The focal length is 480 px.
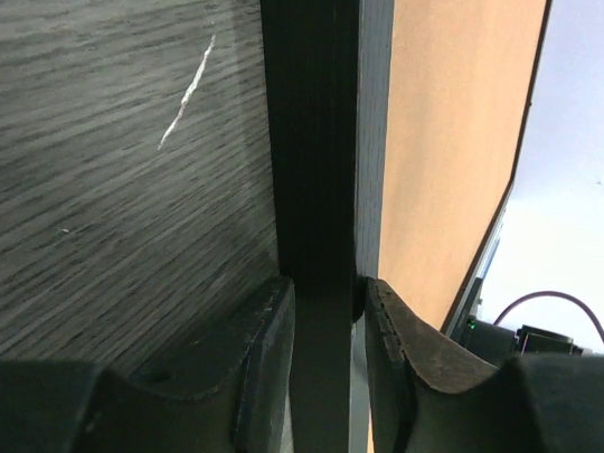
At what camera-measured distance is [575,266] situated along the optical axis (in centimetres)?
78.7

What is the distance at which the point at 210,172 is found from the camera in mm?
110

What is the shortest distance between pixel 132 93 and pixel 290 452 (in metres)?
0.148

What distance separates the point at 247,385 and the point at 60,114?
0.050 meters

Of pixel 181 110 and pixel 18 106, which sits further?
pixel 181 110

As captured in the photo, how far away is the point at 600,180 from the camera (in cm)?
69.9

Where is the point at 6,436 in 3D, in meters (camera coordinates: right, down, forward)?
(-0.019, 0.014, 0.032)

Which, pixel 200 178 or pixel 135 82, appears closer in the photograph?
pixel 135 82

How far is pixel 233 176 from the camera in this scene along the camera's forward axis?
0.117 m

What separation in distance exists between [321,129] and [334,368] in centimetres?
7.9

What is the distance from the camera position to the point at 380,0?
114 mm

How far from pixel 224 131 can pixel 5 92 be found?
4.9 cm

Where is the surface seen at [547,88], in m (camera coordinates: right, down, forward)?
(0.353, -0.198, 0.670)

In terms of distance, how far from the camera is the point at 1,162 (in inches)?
2.73

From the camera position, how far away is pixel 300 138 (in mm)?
124

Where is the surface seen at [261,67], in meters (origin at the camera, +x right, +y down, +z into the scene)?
(-0.010, -0.038, 0.116)

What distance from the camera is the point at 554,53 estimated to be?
25.37 inches

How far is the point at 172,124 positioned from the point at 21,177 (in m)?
0.031

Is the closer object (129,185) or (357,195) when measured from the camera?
(129,185)

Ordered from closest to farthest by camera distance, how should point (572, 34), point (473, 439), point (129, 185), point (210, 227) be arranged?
point (473, 439)
point (129, 185)
point (210, 227)
point (572, 34)

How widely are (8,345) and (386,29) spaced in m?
0.107

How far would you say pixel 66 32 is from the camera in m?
0.073

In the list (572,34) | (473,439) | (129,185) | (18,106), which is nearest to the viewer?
(473,439)
